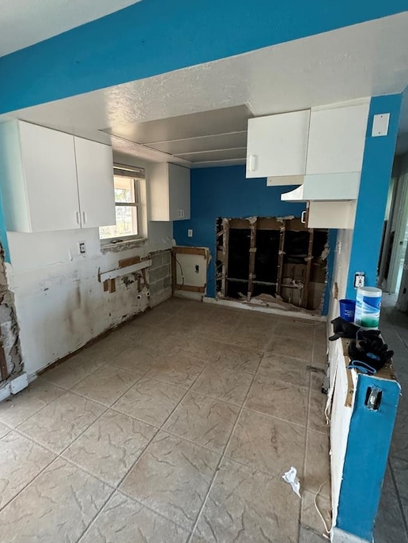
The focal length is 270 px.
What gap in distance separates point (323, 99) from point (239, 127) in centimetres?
90

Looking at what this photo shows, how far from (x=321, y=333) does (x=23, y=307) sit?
3460mm

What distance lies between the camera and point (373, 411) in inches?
48.0

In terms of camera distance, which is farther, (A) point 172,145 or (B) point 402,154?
(B) point 402,154

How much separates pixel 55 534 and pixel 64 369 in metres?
1.57

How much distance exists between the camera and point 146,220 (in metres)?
4.02

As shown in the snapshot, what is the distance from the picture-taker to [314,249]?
4.09 m

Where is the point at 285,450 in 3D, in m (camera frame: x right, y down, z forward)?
(0.54, 1.21, 1.88)

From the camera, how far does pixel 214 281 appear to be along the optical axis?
467 centimetres

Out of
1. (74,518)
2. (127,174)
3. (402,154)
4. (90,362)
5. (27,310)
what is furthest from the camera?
(402,154)

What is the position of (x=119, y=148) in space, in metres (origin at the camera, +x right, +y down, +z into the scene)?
(-1.01, -1.44, 3.04)

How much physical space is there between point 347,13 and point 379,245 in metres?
1.20

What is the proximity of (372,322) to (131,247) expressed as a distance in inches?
120

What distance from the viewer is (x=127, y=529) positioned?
1.38 m

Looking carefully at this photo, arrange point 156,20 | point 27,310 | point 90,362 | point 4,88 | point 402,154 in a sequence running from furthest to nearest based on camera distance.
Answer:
point 402,154 > point 90,362 > point 27,310 > point 4,88 > point 156,20

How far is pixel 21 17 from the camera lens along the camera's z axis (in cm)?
126

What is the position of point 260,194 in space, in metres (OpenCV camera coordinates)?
(0.84, -1.19, 4.13)

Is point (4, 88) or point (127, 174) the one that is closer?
point (4, 88)

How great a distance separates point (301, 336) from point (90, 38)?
3.53m

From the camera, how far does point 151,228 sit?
4161 mm

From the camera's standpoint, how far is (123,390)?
2412 millimetres

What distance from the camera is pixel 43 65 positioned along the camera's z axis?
4.87 feet

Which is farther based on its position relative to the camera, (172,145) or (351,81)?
(172,145)
